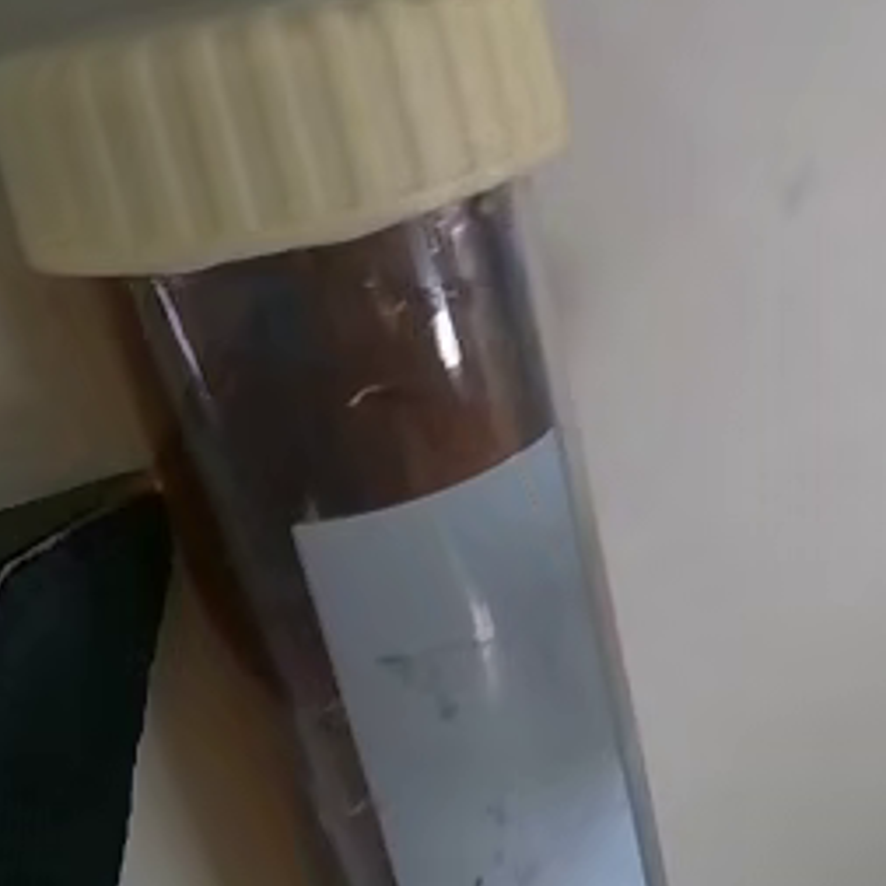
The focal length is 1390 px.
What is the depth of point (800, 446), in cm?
14.5
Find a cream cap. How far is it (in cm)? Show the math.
Location: (274, 103)
Edges: (7, 188), (554, 52)
Apparent size = √((554 − 7)² + (188 − 52)²) = 564 px
Physical size ≈ 3.5 cm
Depth = focal length × physical size ÷ apparent size = 1390 × 3.5 ÷ 564 = 8.6 cm
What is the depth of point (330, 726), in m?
0.094
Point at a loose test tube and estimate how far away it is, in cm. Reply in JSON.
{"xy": [432, 709], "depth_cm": 9.3}
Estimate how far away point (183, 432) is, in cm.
9.2
